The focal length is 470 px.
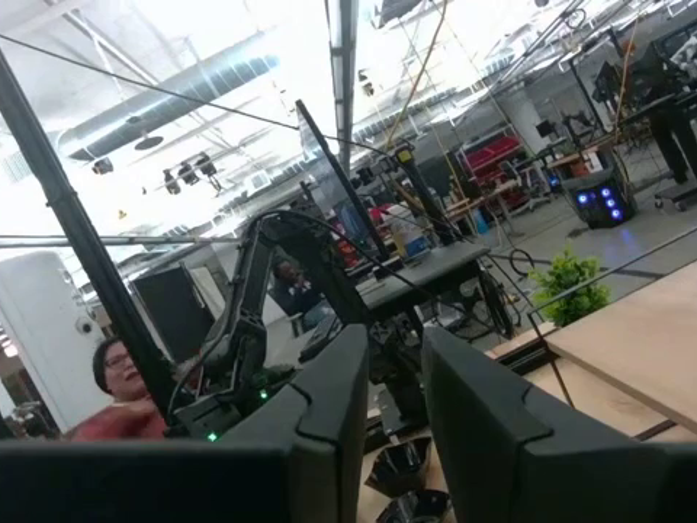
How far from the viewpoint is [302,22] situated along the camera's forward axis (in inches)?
134.25

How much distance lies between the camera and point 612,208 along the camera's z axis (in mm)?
4202

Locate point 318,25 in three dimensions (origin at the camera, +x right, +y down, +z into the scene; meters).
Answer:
(-0.218, -1.722, 3.455)

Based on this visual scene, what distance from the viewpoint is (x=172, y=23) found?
3.068 m

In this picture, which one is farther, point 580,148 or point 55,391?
point 580,148

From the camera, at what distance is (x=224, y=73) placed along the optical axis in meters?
3.430

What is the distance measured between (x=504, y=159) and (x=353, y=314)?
4298 mm

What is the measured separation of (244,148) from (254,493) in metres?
4.497

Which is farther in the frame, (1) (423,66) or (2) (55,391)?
(1) (423,66)

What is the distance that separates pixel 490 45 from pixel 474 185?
1.248 m

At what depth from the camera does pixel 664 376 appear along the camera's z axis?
1.056ft

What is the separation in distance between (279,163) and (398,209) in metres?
2.961

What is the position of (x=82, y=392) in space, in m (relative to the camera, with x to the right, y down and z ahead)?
(-1.991, 0.981, 3.517)

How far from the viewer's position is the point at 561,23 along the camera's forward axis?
4.156 metres

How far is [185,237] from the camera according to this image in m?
4.384

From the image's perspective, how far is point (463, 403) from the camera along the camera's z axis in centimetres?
7.9

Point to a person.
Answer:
(118, 379)

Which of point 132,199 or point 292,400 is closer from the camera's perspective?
point 292,400
